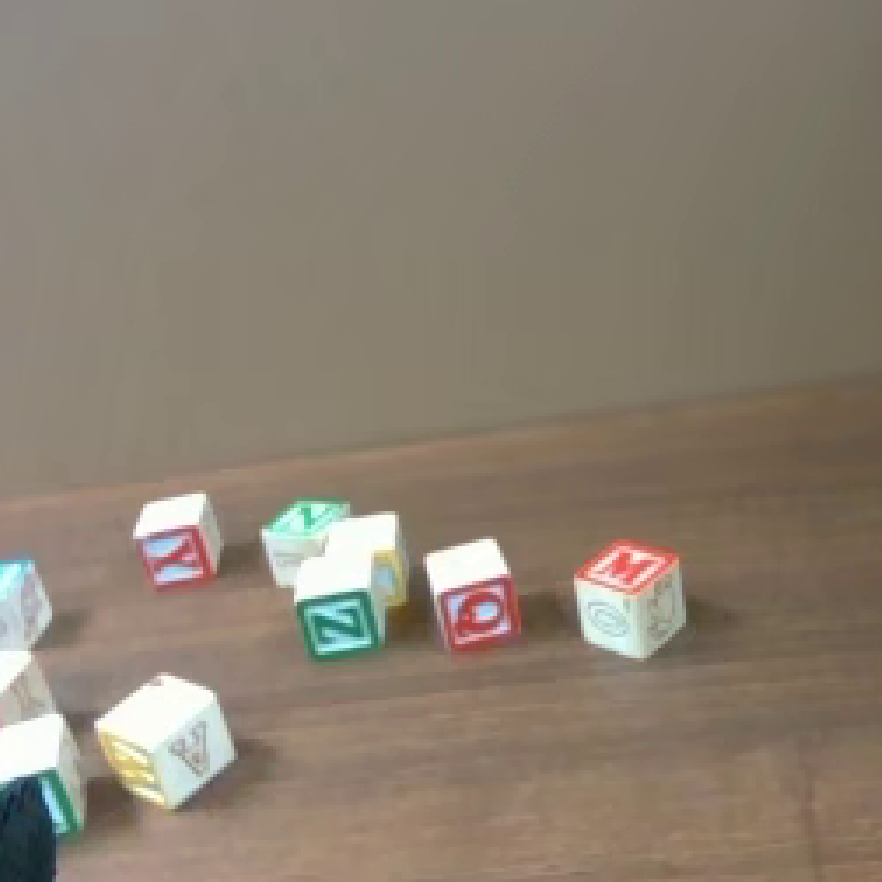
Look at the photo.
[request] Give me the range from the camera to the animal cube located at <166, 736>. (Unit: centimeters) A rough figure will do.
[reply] 38 centimeters
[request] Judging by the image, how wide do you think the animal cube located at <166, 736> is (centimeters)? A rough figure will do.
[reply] 4 centimeters
